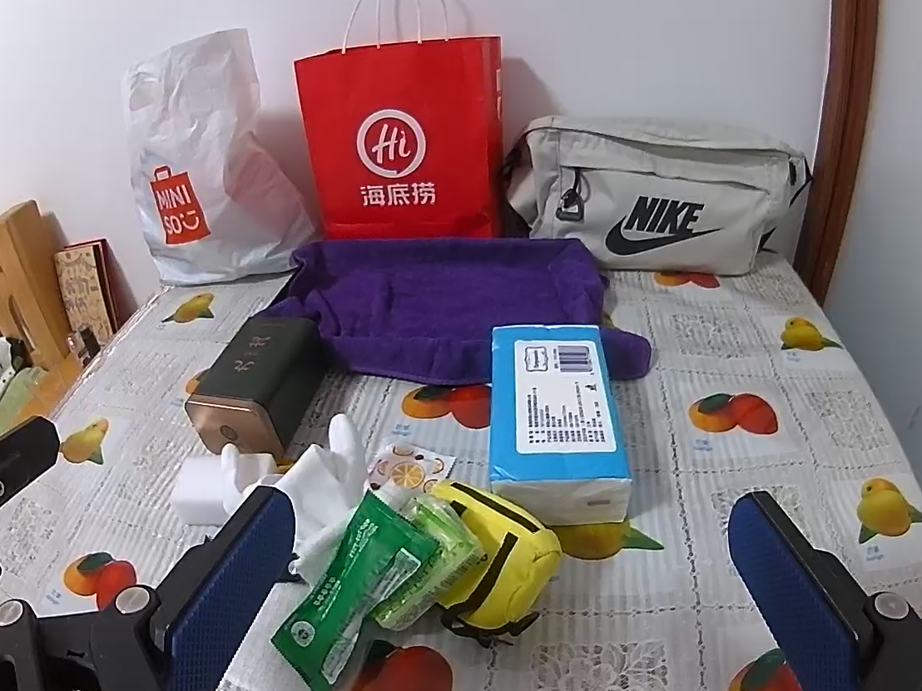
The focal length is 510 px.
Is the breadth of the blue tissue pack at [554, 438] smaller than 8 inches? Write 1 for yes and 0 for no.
1
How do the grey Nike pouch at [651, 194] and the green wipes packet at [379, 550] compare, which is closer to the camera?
green wipes packet
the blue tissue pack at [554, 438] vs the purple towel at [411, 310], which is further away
purple towel
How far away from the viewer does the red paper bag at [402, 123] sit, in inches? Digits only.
21.4
